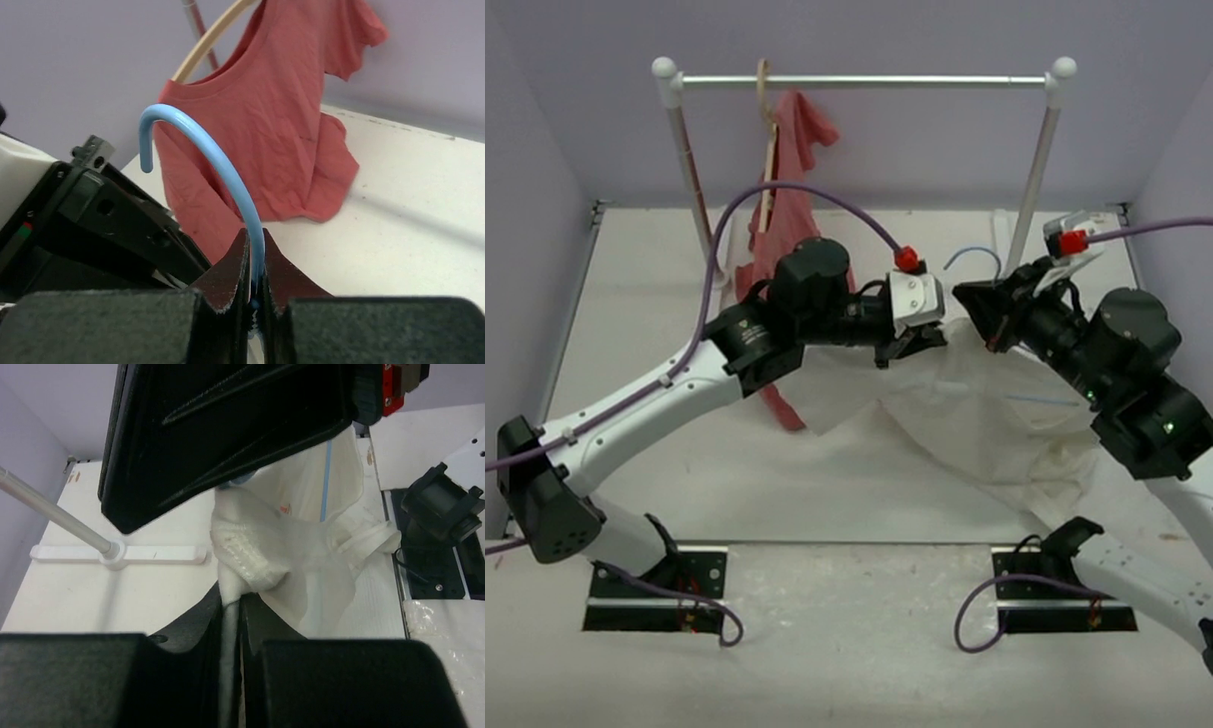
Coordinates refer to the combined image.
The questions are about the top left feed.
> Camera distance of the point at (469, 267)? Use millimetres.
467
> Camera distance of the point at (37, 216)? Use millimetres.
137
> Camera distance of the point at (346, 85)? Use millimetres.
748
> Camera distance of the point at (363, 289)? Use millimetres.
494
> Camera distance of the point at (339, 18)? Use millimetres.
575
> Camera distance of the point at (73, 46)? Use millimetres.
717
